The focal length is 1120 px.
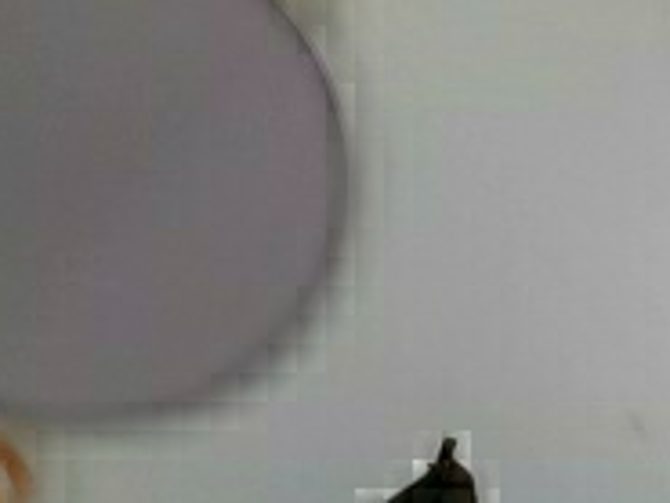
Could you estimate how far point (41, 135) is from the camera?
50.2 centimetres

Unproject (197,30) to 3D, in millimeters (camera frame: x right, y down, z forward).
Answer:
(-60, -97, 502)

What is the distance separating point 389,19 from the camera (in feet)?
1.75

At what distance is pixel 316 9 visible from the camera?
20.96 inches

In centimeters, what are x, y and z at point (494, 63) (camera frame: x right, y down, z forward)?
(7.6, -8.9, 52.9)

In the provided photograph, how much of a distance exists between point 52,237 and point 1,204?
2.5 centimetres

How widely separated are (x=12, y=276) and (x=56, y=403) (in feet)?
0.20

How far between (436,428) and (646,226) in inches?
5.44

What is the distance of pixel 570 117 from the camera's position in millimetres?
525

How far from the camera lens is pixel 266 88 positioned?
508mm

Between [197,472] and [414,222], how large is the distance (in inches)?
6.21

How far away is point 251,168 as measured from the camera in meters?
0.51

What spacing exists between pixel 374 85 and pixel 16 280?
18.7 cm

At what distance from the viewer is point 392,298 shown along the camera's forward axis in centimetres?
52.9

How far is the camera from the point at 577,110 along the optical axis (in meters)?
0.53

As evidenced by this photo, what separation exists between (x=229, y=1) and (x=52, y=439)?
0.723 ft

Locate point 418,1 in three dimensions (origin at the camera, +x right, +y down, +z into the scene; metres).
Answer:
(0.040, -0.118, 0.532)

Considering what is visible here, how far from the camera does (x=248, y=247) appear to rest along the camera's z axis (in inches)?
20.23
